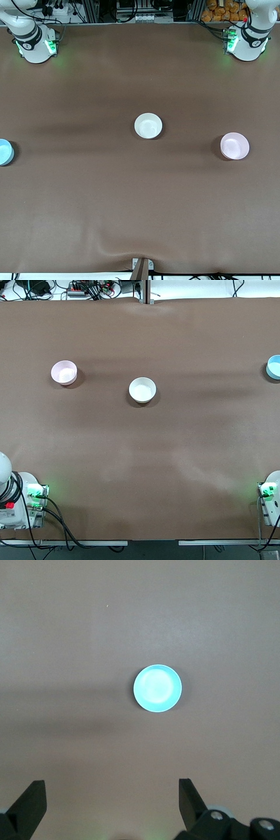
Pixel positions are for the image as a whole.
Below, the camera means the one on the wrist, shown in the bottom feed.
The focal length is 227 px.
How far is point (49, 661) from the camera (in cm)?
60.4
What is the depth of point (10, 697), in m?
0.625
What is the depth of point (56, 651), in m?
0.599
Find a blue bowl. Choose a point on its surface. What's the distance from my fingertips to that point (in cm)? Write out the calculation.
Where the fingertips would meet: pixel (112, 783), depth ≈ 16.4 cm
Blue bowl: pixel (156, 688), depth ≈ 60.0 cm
Forward = object depth - fingertip depth = 60.0 - 16.4 = 43.6 cm
Right of the fingertips ≈ 9.0 cm
Down from the fingertips ≈ -9.2 cm
Total distance = sqrt(forward^2 + right^2 + down^2) = sqrt(43.6^2 + 9.0^2 + (-9.2)^2) = 45.5 cm
